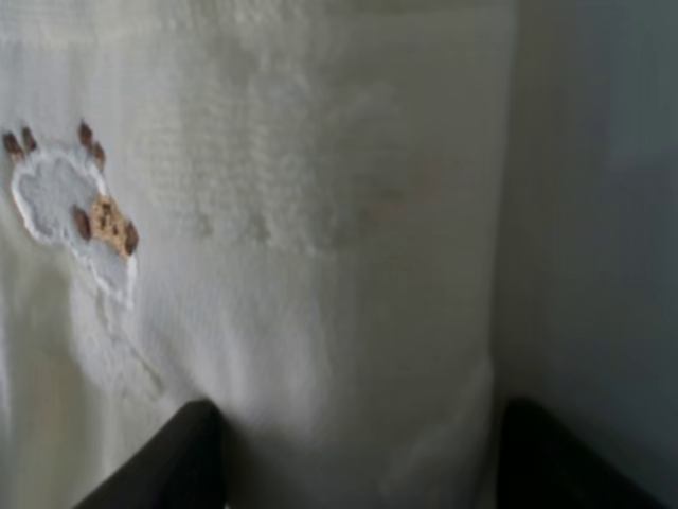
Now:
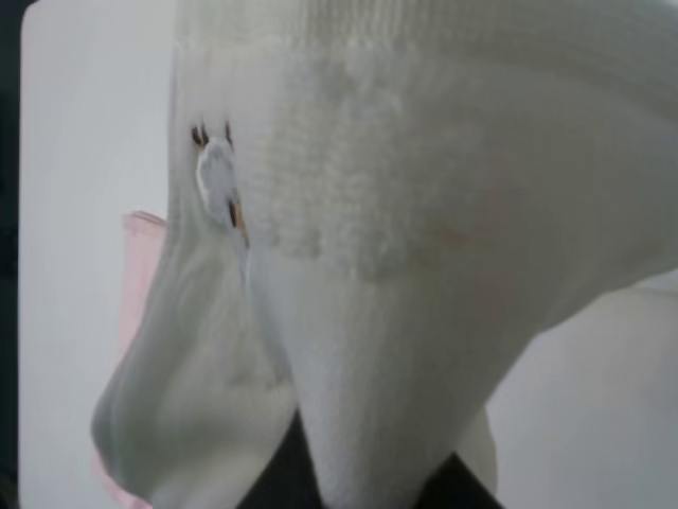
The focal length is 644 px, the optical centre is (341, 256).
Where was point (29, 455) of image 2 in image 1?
out of view
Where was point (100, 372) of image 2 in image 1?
out of view
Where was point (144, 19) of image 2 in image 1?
out of view
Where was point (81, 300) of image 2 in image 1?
out of view
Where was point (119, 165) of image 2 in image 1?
out of view
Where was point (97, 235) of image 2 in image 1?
out of view
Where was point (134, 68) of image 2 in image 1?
out of view
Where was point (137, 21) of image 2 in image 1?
out of view
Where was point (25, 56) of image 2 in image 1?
out of view
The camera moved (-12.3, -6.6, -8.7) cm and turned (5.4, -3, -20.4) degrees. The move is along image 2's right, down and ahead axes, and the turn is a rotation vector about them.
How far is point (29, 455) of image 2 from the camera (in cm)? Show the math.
Same point in image 1: out of view, so can't triangulate
Depth ≈ 70.6 cm
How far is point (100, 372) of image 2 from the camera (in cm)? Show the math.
Same point in image 1: out of view, so can't triangulate
Depth ≈ 56.8 cm
